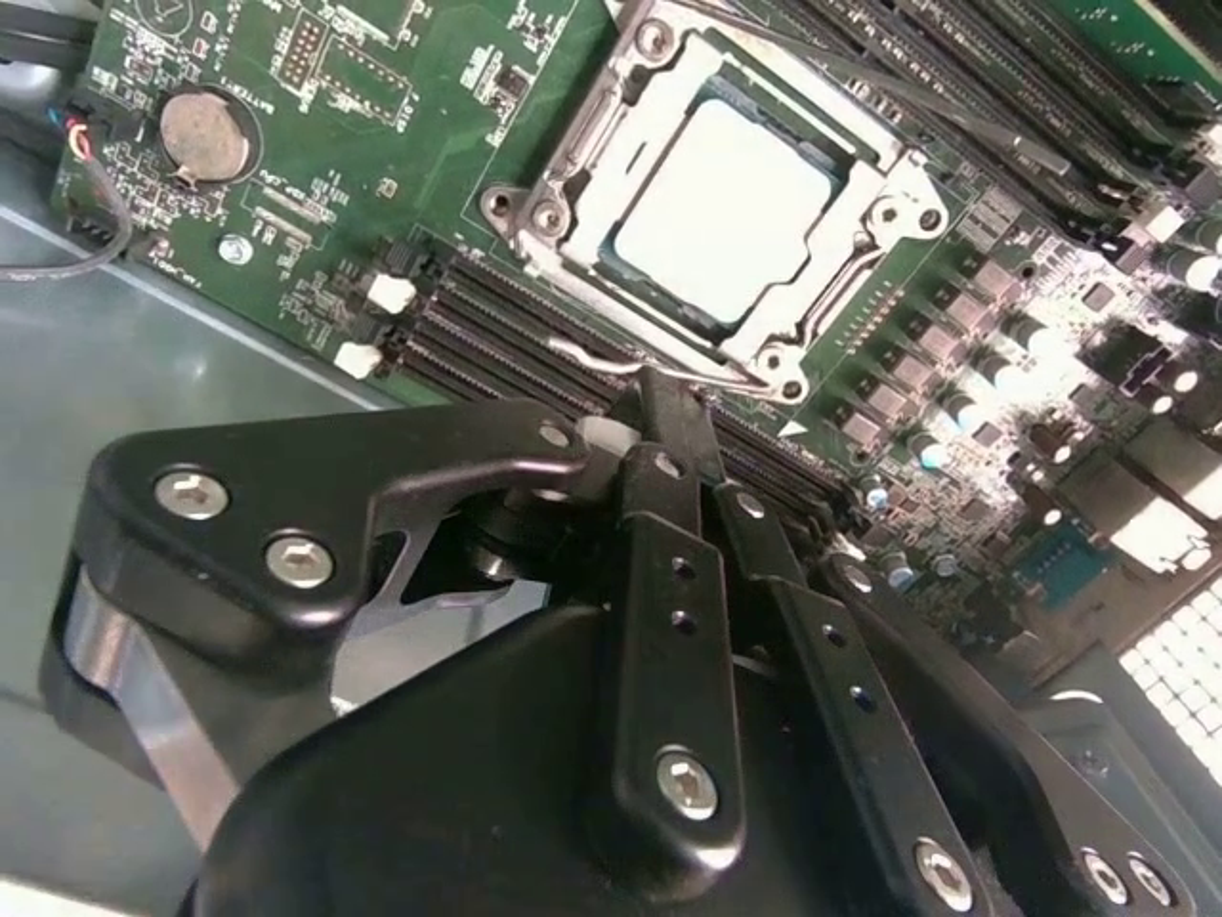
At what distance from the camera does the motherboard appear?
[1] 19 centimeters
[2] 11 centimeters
[1] 19 centimeters
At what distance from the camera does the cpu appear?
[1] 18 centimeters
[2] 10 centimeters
[1] 18 centimeters
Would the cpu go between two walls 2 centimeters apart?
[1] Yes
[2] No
[2] No
